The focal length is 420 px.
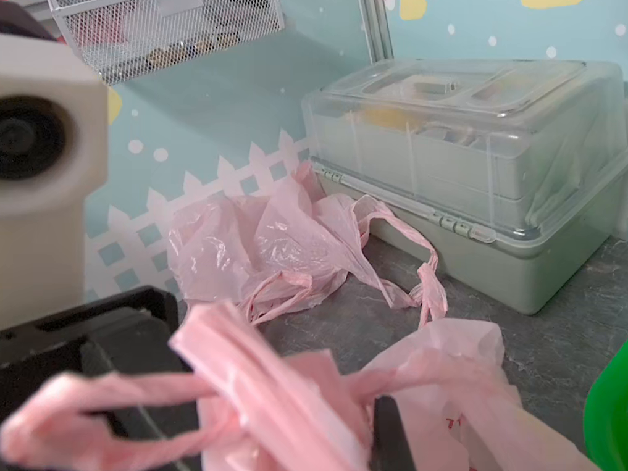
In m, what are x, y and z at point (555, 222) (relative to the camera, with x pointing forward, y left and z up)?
(0.388, -0.241, 0.013)

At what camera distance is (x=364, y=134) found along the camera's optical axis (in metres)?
0.542

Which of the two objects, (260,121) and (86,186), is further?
(260,121)

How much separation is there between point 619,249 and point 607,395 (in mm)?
299

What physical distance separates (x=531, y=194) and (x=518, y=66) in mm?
185

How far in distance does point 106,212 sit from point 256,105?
284 mm

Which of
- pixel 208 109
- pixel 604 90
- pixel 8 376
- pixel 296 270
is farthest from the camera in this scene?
pixel 208 109

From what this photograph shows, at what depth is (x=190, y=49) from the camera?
1.705 feet

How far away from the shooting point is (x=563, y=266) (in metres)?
0.437

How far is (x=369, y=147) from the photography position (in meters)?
0.543

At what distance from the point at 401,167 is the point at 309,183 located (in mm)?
242

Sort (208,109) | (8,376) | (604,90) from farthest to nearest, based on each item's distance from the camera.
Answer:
(208,109) → (604,90) → (8,376)

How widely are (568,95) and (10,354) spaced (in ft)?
1.444

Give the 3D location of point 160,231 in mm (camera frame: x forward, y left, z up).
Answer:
(722, 249, 9)

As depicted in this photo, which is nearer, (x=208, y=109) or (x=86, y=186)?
(x=86, y=186)

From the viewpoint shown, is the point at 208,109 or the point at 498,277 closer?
the point at 498,277

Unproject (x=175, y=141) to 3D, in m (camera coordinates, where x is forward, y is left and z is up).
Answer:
(0.683, 0.217, 0.143)

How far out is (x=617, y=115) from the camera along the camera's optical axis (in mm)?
410

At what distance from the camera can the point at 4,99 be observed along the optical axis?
0.093 metres

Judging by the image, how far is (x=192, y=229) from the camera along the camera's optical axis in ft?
2.068

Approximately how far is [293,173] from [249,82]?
16.0 cm

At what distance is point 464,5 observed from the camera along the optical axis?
598 millimetres

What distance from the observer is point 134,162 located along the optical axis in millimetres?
668
